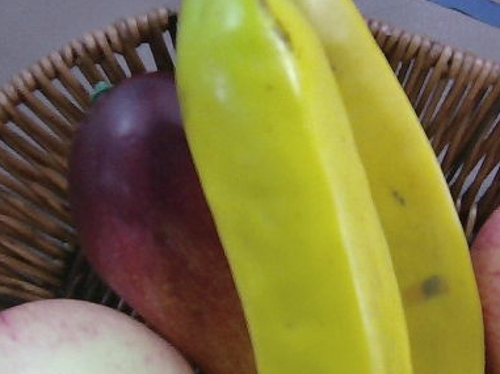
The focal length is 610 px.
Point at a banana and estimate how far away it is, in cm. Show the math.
Position in the image: (272, 145)
Edge pixels: (230, 261), (382, 232)
Span in the image = √((382 - 230)² + (261 - 232)²) = 155 px
Real span ≈ 2.7 cm
Distance from the camera = focal length · real span / span in the image = 610 · 2.7 / 155 = 10.6 cm
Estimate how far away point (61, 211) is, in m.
0.20
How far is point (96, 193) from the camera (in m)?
0.16
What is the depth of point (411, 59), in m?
0.19
